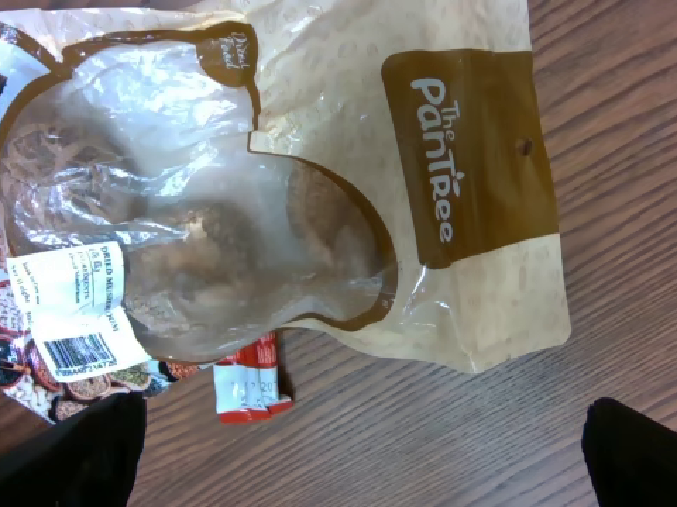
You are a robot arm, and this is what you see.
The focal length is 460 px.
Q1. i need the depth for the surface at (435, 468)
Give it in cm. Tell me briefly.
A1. Roughly 23.1 centimetres from the viewpoint.

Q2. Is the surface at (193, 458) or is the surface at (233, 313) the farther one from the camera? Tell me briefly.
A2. Farther: the surface at (193, 458)

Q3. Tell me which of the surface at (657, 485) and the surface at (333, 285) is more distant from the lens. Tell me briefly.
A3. The surface at (333, 285), by depth.

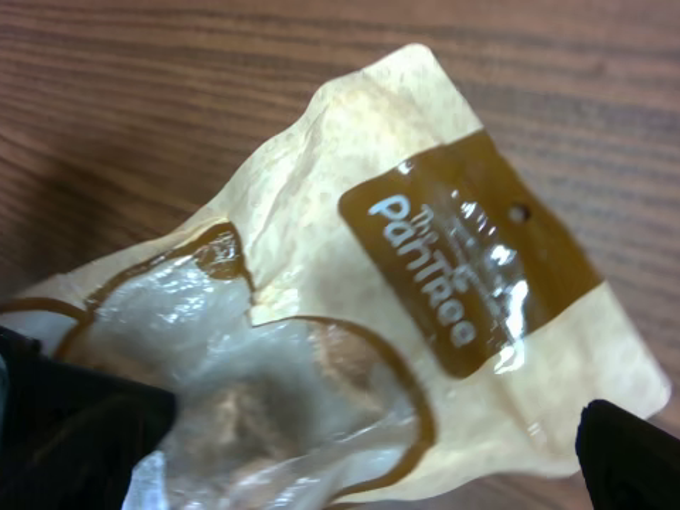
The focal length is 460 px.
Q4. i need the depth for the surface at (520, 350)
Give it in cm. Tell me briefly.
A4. Roughly 15.2 centimetres from the viewpoint.

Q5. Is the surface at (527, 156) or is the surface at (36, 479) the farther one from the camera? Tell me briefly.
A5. Farther: the surface at (527, 156)

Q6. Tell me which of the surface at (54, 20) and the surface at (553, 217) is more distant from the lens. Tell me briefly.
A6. The surface at (54, 20), by depth.

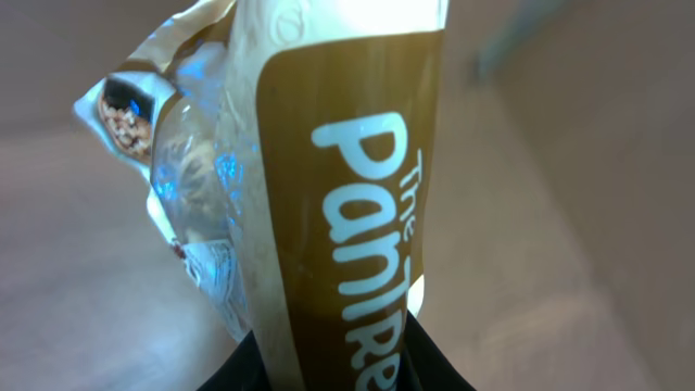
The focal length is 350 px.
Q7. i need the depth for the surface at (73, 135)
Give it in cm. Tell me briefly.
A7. Roughly 37.1 centimetres from the viewpoint.

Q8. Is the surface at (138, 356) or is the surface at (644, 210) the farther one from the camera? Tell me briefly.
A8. Farther: the surface at (644, 210)

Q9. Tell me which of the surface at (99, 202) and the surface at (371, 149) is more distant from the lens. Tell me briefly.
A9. The surface at (99, 202), by depth.

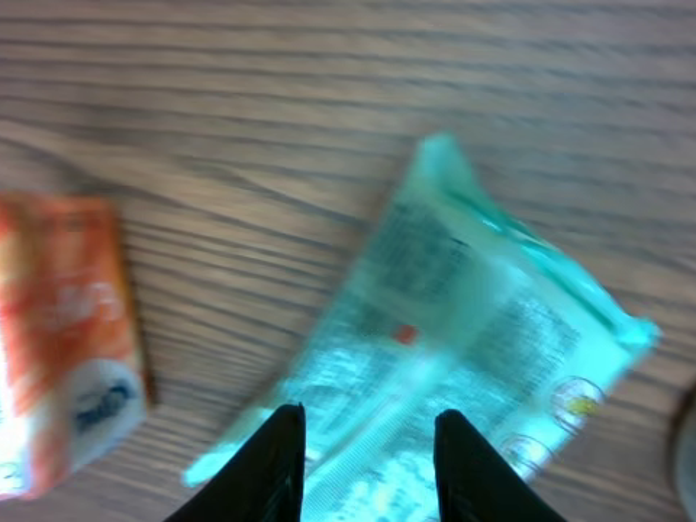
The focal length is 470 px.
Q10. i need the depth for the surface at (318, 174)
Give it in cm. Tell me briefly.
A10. Roughly 14.7 centimetres from the viewpoint.

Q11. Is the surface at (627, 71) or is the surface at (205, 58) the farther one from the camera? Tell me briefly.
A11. Farther: the surface at (205, 58)

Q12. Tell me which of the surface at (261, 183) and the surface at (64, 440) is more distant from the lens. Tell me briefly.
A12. The surface at (261, 183), by depth.

